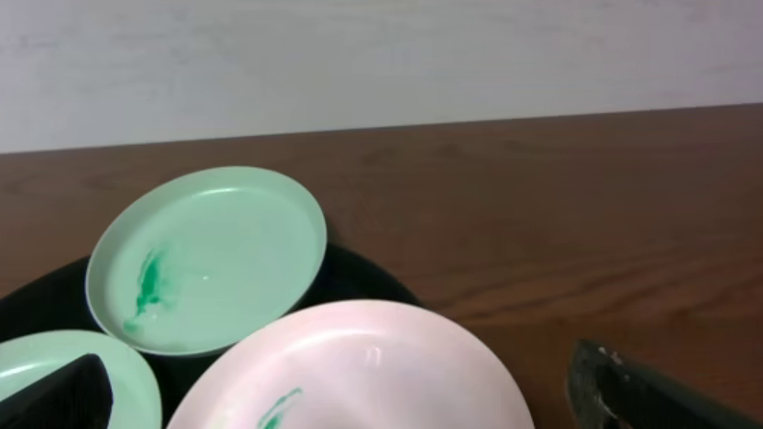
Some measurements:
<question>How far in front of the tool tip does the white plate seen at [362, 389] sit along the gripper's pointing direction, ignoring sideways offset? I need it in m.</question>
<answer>0.126 metres.</answer>
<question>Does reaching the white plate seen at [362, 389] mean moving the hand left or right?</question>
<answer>Right.</answer>
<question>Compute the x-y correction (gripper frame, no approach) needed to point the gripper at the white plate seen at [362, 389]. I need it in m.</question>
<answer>Right: 0.021 metres, then down: 0.126 metres.</answer>
